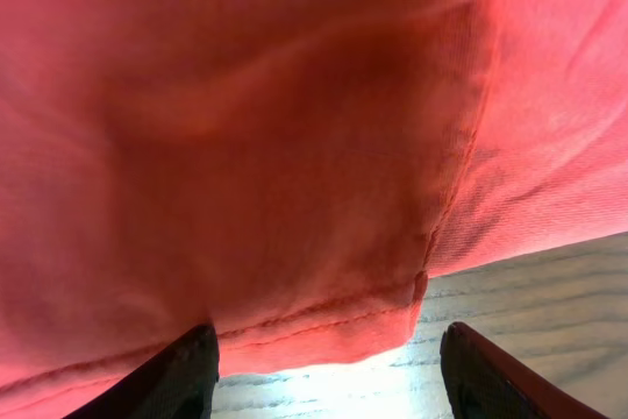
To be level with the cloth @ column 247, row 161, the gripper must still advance 28 mm.
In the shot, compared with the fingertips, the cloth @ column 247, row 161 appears higher.
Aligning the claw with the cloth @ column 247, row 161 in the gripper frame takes 22 mm left and 39 mm up.
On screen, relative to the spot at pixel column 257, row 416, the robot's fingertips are higher.
